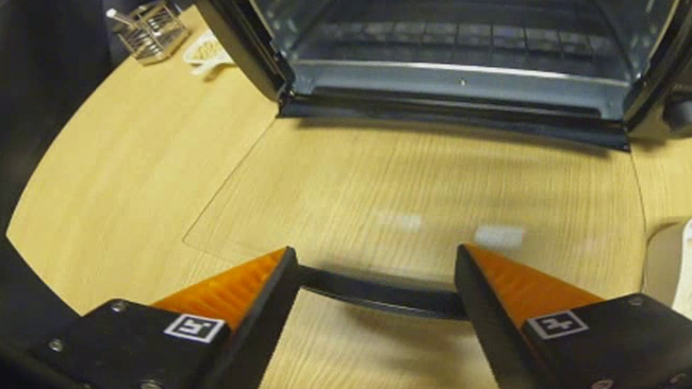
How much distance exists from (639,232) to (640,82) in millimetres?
119

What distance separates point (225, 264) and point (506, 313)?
9.02 inches

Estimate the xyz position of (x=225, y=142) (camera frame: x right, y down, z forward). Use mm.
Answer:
(-122, -55, 333)

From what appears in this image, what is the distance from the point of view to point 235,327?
3.81 inches

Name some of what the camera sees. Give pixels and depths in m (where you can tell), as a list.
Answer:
- wooden table (134, 164): 0.370 m
- door handle (378, 294)

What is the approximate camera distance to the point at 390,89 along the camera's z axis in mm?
277

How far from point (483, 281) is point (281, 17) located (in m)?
0.28

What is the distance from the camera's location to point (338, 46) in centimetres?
30.7

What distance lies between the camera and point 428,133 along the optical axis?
27.2cm

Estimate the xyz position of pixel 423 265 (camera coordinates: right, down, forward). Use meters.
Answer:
(0.050, 0.055, 0.225)

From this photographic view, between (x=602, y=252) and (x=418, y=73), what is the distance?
212 mm

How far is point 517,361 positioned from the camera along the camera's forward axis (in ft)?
0.24

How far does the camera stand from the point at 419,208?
24.4 cm

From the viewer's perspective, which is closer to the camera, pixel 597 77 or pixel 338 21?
pixel 597 77

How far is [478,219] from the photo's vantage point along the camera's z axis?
0.744ft

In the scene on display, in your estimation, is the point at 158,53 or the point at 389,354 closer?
the point at 389,354

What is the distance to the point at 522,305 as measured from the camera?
0.321 ft

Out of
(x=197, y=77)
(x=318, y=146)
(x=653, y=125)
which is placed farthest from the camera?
(x=197, y=77)
